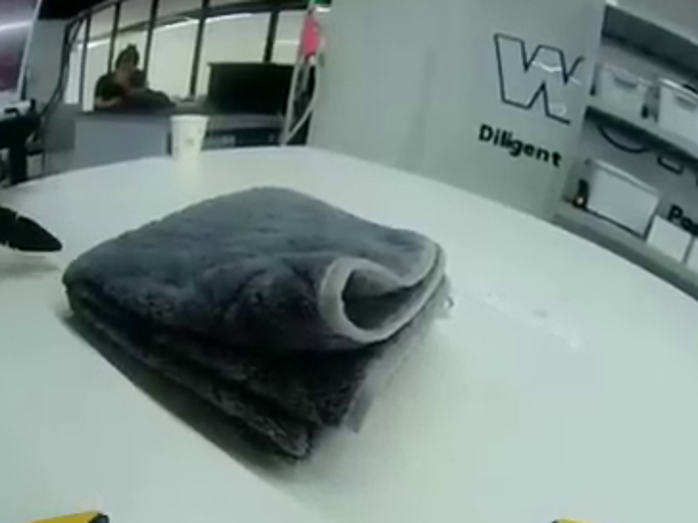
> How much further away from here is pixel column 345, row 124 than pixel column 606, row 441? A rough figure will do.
2505 millimetres.
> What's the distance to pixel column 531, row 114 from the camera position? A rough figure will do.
2233 millimetres.
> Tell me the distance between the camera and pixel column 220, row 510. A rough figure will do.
124 millimetres.
